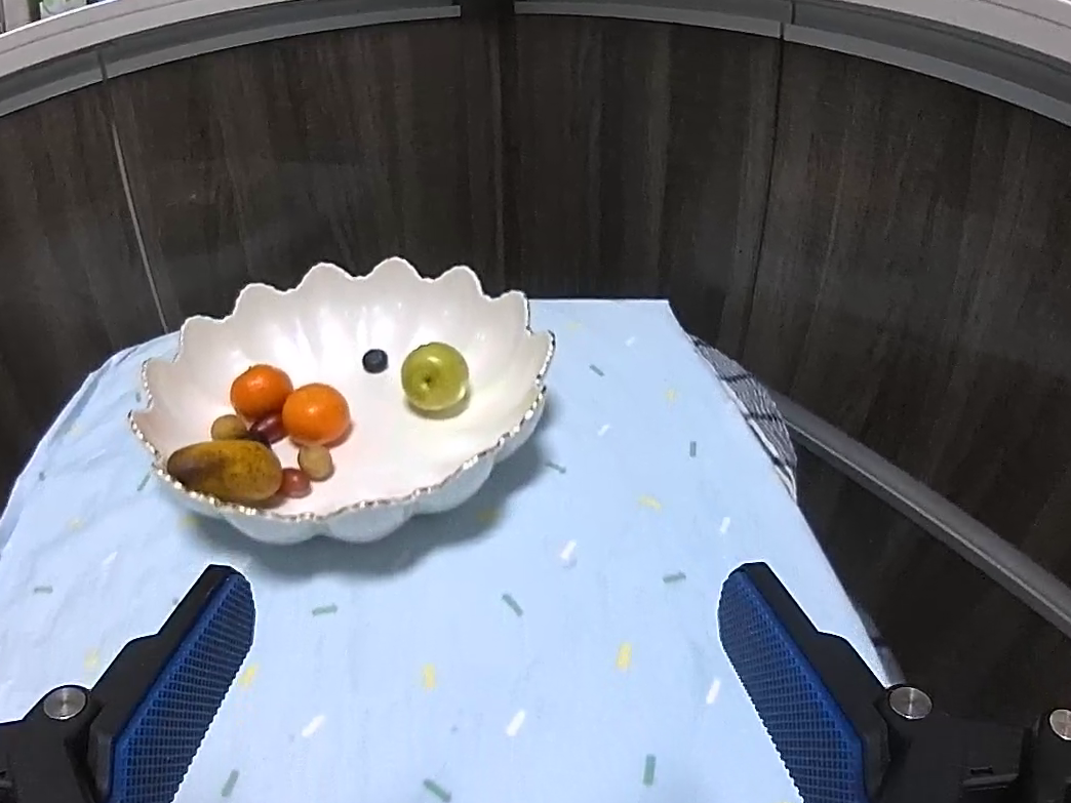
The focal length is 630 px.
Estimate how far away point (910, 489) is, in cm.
43.8
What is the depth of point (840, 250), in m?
0.427
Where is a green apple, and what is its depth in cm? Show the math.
Position in the image: (433, 373)
Edges: (424, 344), (447, 412)
Span in pixels = √((447 − 424)² + (412 − 344)²) = 72 px
Physical span ≈ 4.9 cm
Depth = focal length × physical span / span in pixels = 630 × 4.9 / 72 = 42.9 cm
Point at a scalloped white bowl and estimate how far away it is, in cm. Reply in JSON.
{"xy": [399, 466], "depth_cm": 41.0}
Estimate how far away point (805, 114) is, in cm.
40.4
